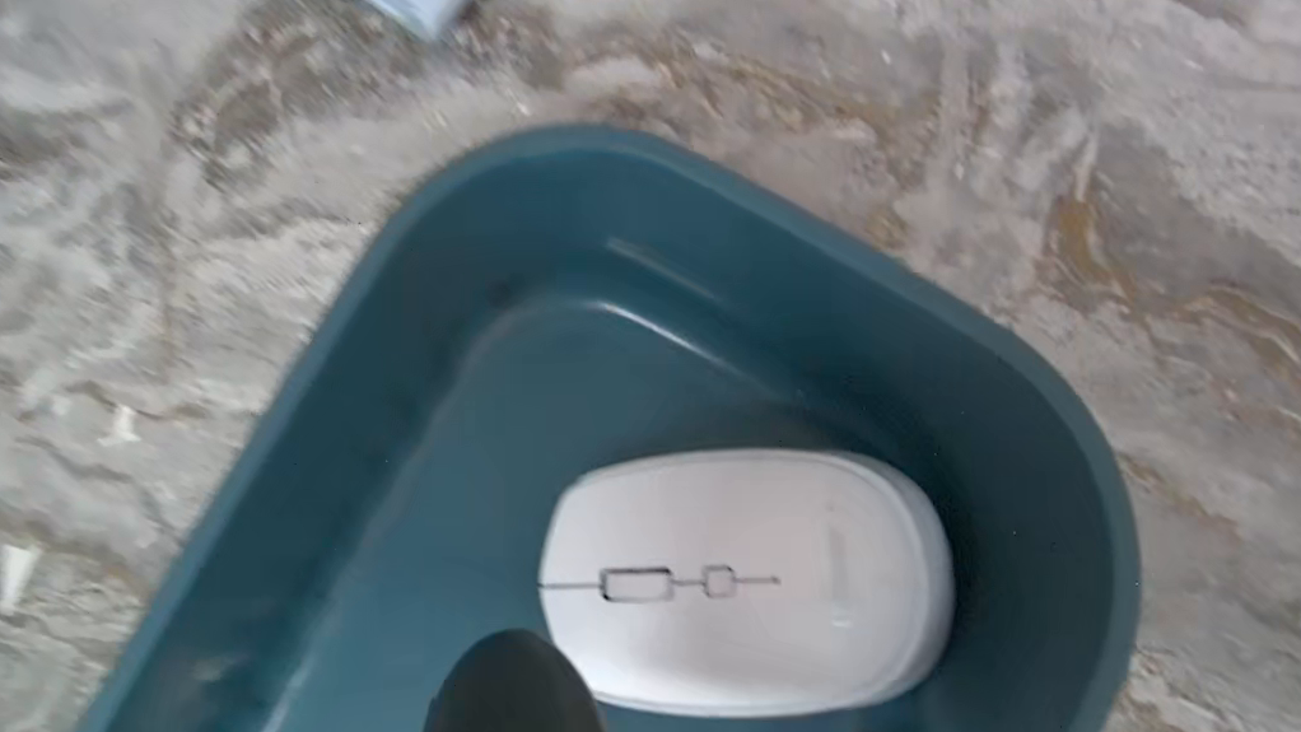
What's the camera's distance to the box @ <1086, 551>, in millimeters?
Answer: 166 mm
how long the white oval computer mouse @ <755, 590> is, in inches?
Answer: 3.9 in
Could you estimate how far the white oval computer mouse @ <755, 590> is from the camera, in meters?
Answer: 0.200 m
